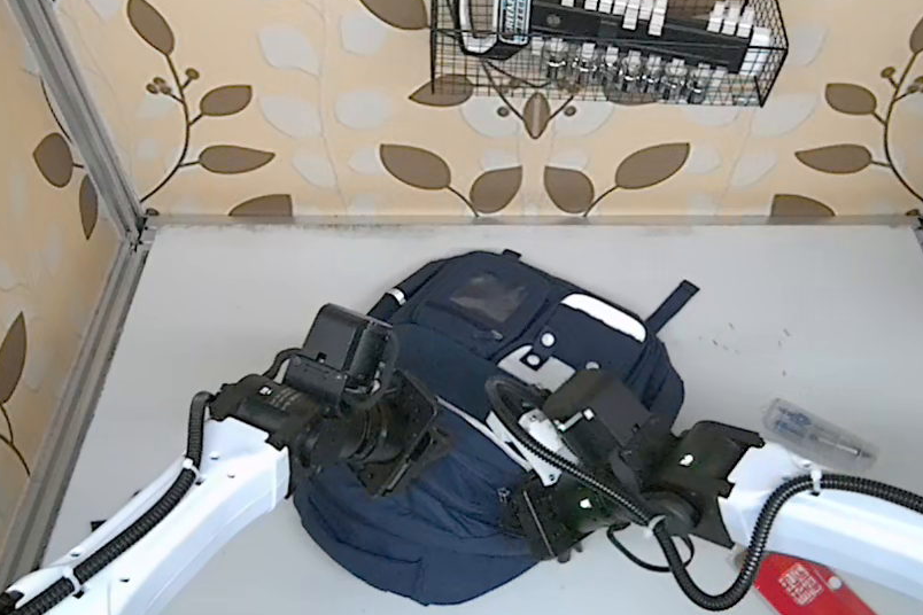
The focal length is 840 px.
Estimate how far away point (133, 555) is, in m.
0.477
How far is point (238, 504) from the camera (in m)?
0.537
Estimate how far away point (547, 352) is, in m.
0.984
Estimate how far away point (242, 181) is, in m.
1.218
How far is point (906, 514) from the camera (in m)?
0.507
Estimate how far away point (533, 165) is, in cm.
119.8
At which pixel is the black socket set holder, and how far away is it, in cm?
(499, 9), 87.6 cm
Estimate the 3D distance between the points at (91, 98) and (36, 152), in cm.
11.5
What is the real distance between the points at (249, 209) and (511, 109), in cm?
42.1
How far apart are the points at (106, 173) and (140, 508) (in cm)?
82.3
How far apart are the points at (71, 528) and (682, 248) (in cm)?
85.9
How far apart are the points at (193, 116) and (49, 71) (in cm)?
17.6
